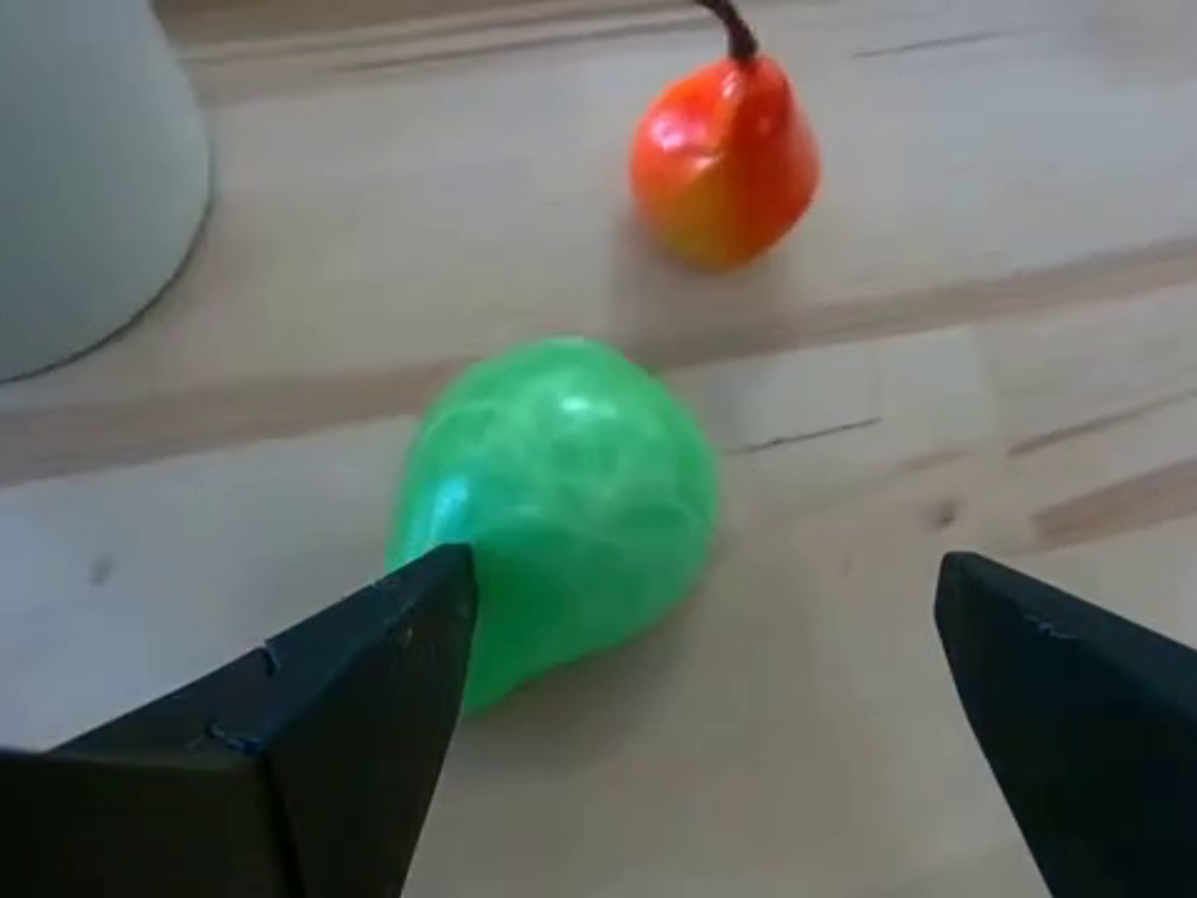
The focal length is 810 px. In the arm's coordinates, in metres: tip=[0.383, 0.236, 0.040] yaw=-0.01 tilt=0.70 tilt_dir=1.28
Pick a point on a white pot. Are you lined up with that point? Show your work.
White pot: at (16, 135)
Spot straight below the gripper: (674, 610)
Gap right in the picture ≈ -0.085 m
Gap up in the picture ≈ 0.046 m
Picture right, in the arm's axes = (cos(yaw), sin(yaw)) = (cos(-0.01), sin(-0.01)) = (1.000, -0.010)
Picture up, in the arm's axes = (-sin(yaw), cos(yaw)) = (0.010, 1.000)
Move = gap right · picture right + gap up · picture up = -0.085 · (1.000, -0.010) + 0.046 · (0.010, 1.000) = (-0.085, 0.047) m
New position = tip + move = (0.383, 0.236) + (-0.085, 0.047) = (0.298, 0.283) m
Length of the move = √((-0.085)² + 0.047²) = 0.097 m
Lined up (within 0.02 m)? 0.097 ≥ 0.02, so no
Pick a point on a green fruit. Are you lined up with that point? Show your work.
Green fruit: at (559, 477)
Spot straight below the gripper: (674, 610)
Gap right in the picture ≈ -0.019 m
Gap up in the picture ≈ 0.016 m
Picture right, in the arm's axes = (cos(yaw), sin(yaw)) = (cos(-0.01), sin(-0.01)) = (1.000, -0.010)
Picture up, in the arm's axes = (-sin(yaw), cos(yaw)) = (0.010, 1.000)
Move = gap right · picture right + gap up · picture up = -0.019 · (1.000, -0.010) + 0.016 · (0.010, 1.000) = (-0.019, 0.016) m
New position = tip + move = (0.383, 0.236) + (-0.019, 0.016) = (0.364, 0.252) m
Length of the move = √((-0.019)² + 0.016²) = 0.025 m
Lined up (within 0.02 m)? 0.025 ≥ 0.02, so no
